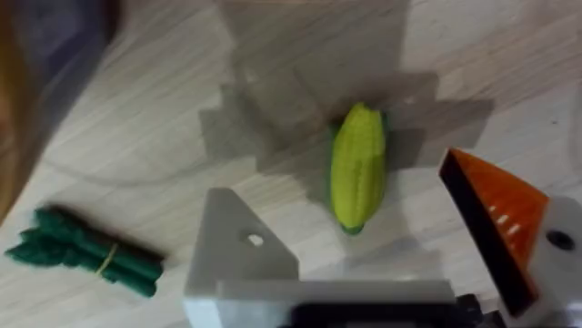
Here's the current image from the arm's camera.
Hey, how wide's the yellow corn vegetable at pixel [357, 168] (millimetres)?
32mm
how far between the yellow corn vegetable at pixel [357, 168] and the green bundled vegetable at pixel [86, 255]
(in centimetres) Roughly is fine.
My estimate is 19cm.
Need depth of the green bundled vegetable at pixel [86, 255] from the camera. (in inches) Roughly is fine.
It's roughly 9in from the lens.
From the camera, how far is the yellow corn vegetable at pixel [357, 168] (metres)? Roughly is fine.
The yellow corn vegetable at pixel [357, 168] sits about 0.19m away.
